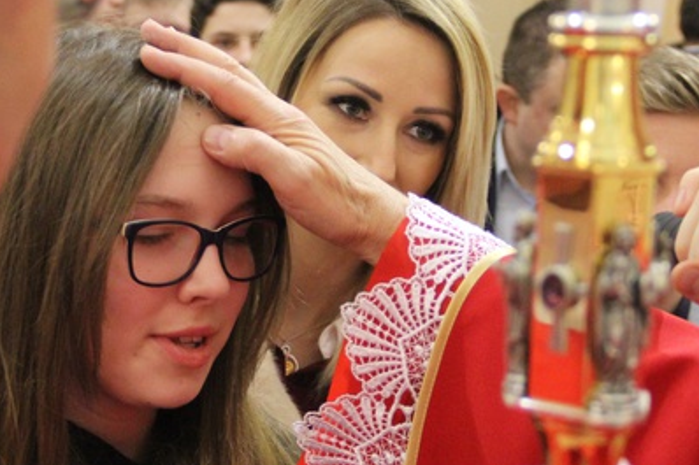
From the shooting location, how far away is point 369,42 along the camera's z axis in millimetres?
2877

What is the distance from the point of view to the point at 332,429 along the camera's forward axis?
1.79m

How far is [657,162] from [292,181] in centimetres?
94

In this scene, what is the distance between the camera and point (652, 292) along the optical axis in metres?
0.92

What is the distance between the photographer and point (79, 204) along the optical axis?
6.01 feet

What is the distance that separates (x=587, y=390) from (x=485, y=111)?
6.76 ft

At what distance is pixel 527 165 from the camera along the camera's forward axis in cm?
410

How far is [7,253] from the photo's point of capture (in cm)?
187

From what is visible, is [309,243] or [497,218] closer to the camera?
[309,243]

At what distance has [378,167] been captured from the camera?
2.79 meters

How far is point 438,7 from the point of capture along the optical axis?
9.55 feet

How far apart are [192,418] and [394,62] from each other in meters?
1.06

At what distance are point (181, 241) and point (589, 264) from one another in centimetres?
100

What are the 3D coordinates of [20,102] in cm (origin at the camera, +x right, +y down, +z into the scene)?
(-19, -8, 87)

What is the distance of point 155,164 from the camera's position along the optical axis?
6.04 feet

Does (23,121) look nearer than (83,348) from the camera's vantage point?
Yes

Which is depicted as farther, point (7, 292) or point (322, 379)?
point (322, 379)

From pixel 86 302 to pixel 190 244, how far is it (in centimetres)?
15

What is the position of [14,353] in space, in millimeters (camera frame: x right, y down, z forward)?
(-419, 152, 1851)

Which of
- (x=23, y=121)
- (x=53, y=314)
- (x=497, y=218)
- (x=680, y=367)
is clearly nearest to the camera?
(x=23, y=121)

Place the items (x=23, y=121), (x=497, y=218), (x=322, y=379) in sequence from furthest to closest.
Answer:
(x=497, y=218)
(x=322, y=379)
(x=23, y=121)

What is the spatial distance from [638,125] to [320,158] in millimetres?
950

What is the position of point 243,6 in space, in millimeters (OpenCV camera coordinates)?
(-317, -673, 4463)
